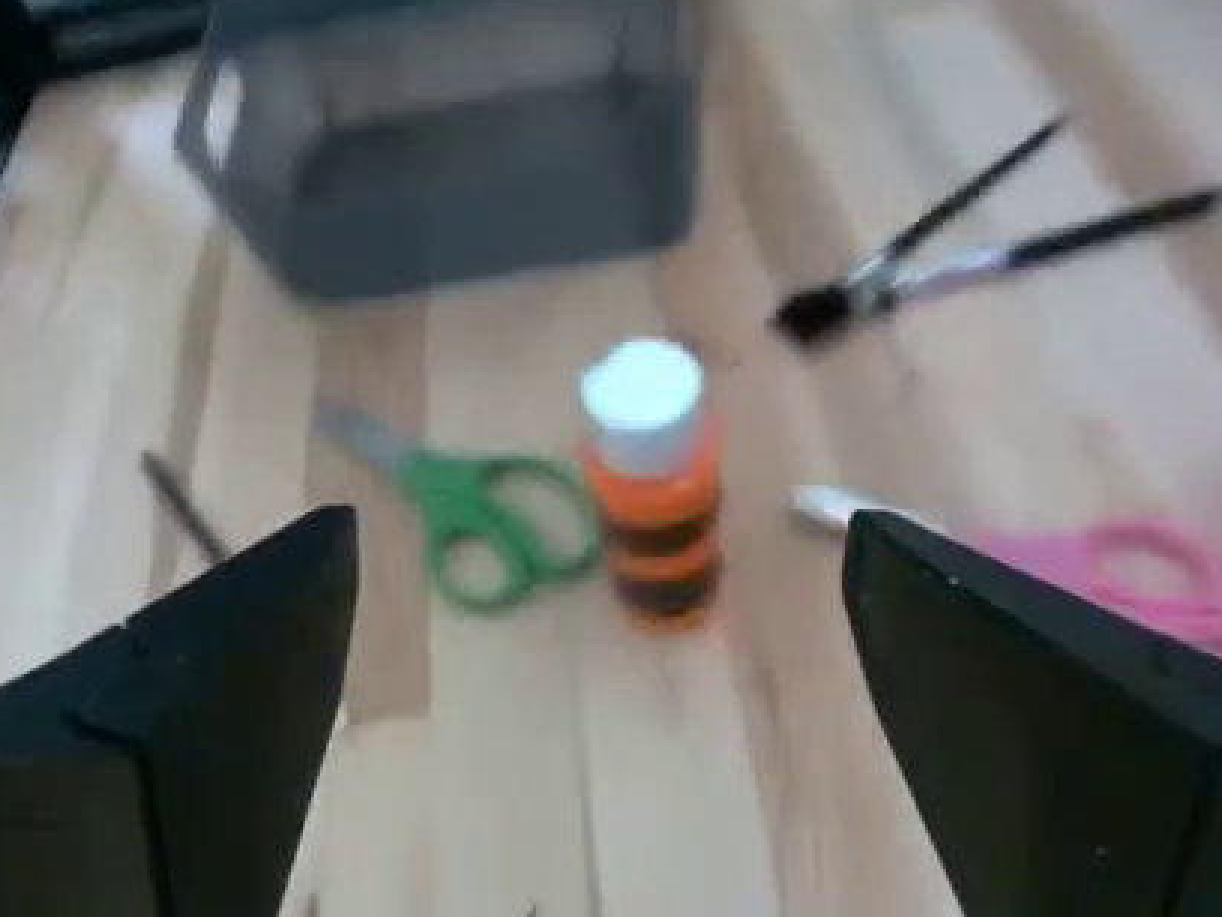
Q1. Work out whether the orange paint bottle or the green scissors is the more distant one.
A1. The green scissors, by depth.

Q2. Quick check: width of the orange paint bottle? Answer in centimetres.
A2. Best guess: 3.1 cm.

